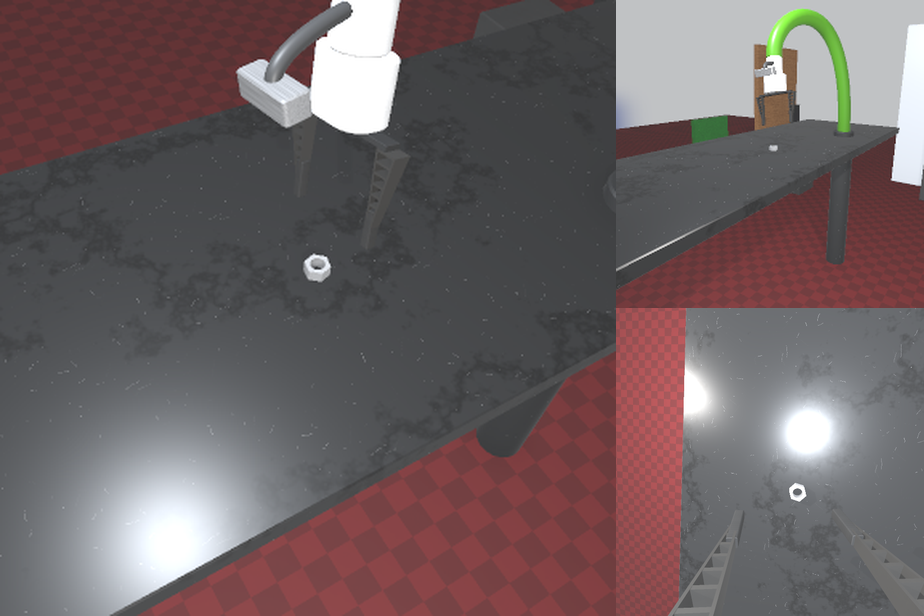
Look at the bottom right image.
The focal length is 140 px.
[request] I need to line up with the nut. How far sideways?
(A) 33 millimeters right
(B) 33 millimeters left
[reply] A
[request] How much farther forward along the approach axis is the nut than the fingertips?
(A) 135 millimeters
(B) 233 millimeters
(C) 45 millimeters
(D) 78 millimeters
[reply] D
